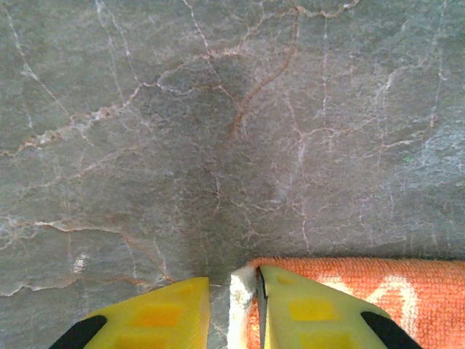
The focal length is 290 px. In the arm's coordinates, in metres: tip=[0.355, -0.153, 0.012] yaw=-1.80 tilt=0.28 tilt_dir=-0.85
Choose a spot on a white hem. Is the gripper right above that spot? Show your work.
White hem: at (243, 291)
Where the gripper would land: (232, 281)
Error right in the image ≈ 0.002 m
Error up in the image ≈ -0.001 m
Image right, in the arm's axes = (cos(yaw), sin(yaw)) = (cos(-1.80), sin(-1.80)) = (-0.227, -0.974)
Image up, in the arm's axes = (-sin(yaw), cos(yaw)) = (0.974, -0.227)
Move = error right × image right + error up × image up = 0.002 × (-0.227, -0.974) + (-0.001) × (0.974, -0.227) = (-0.001, -0.002) m
New position = tip + move = (0.355, -0.153) + (-0.001, -0.002) = (0.354, -0.155) m
Distance to move = √((-0.001)² + (-0.002)²) = 0.002 m
Lined up (within 0.02 m)? 0.002 < 0.02, so yes
